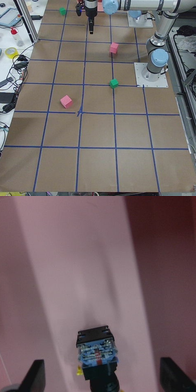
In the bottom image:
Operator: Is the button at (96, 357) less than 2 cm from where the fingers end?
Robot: yes
